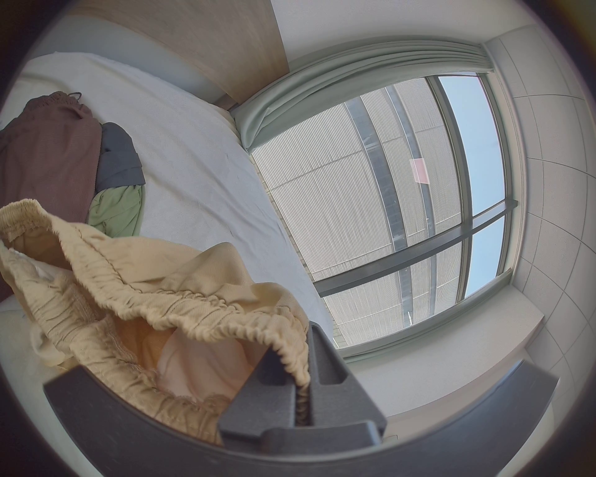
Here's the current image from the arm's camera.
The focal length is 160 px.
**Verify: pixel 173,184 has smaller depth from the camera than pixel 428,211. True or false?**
True.

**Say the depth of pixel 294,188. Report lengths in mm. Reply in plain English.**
1155 millimetres from the camera.

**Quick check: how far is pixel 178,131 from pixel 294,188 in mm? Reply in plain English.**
Roughly 851 millimetres in a straight line.

